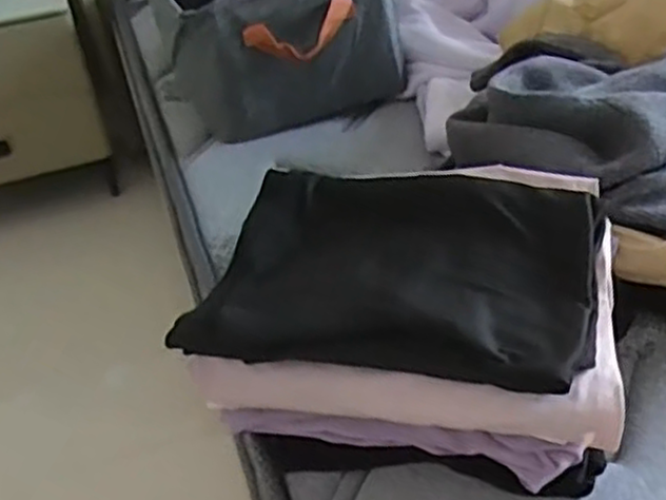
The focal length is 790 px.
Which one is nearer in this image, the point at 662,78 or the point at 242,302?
the point at 242,302

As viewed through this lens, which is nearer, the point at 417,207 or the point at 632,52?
the point at 417,207

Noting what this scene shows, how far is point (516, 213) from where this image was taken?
1.933ft

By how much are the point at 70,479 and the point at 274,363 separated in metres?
1.05

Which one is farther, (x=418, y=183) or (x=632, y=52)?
(x=632, y=52)

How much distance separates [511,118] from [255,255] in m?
0.26

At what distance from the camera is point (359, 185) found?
2.118 feet

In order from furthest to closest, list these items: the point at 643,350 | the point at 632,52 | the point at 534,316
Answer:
the point at 632,52 > the point at 643,350 > the point at 534,316

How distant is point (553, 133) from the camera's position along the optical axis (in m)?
0.67

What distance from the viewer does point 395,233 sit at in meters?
0.60

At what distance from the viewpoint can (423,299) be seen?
1.772 ft

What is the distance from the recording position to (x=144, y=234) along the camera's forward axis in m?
1.99

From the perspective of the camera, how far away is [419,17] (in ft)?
3.72

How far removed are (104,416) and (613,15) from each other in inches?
44.20

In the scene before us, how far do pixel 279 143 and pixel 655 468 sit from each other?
2.125 feet

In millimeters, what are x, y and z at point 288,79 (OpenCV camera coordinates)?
(-57, -219, 1012)

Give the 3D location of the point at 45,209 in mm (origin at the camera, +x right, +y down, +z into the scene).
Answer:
(-667, -96, 1891)

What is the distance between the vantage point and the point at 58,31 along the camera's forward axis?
5.624 ft

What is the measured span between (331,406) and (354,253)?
0.368ft

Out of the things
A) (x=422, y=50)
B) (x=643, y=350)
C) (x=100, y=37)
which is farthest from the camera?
(x=100, y=37)

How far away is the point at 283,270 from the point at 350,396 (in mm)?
107

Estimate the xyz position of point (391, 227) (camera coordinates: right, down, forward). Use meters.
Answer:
(0.045, -0.017, 0.605)

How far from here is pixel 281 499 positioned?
1.952 ft
